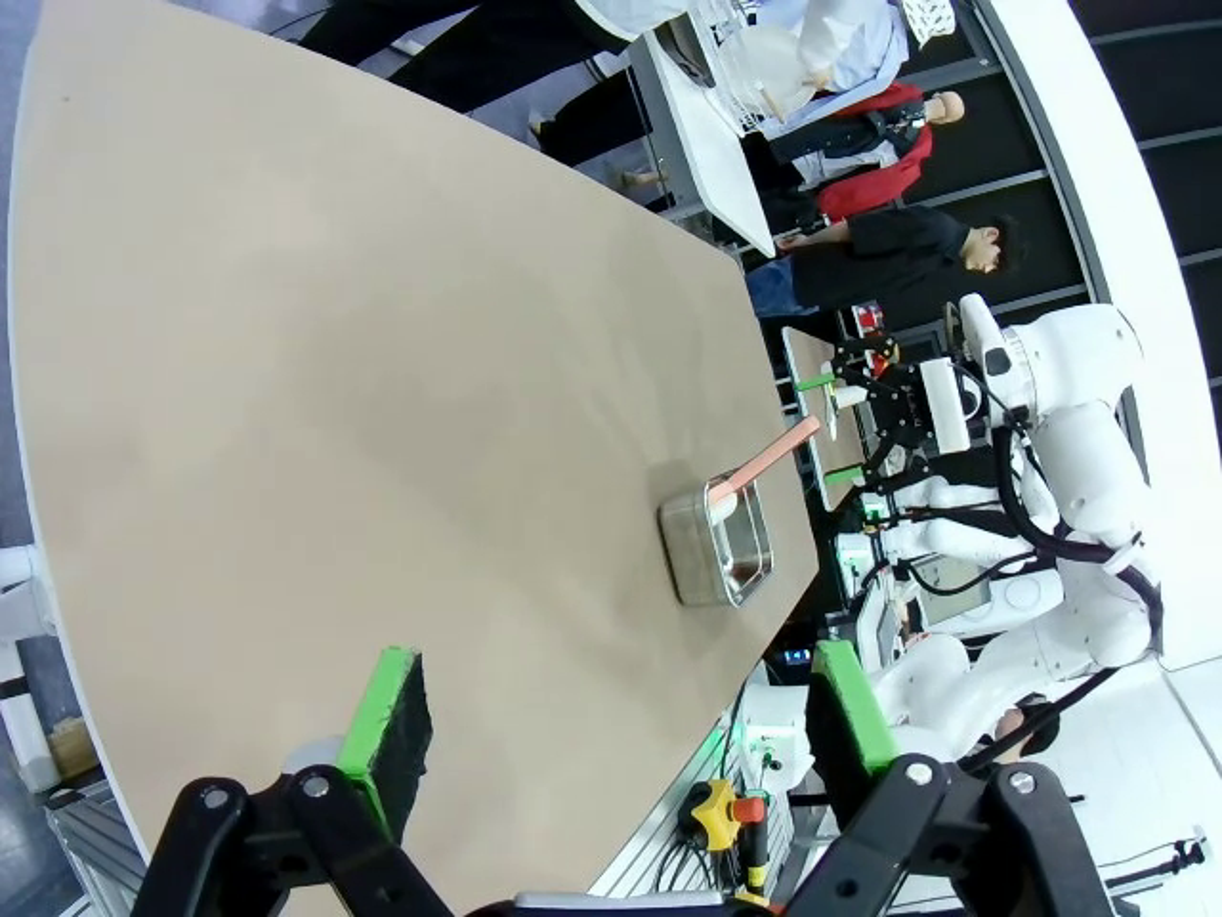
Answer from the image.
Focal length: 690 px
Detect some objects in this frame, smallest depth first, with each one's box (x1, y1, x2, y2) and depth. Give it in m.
1. white table: [10, 0, 817, 911]; 0.343 m
2. metal container: [659, 478, 773, 608]; 0.631 m
3. pink spatula: [708, 415, 821, 522]; 0.660 m
4. white table: [628, 32, 775, 256]; 1.271 m
5. red jacket: [815, 82, 932, 222]; 2.812 m

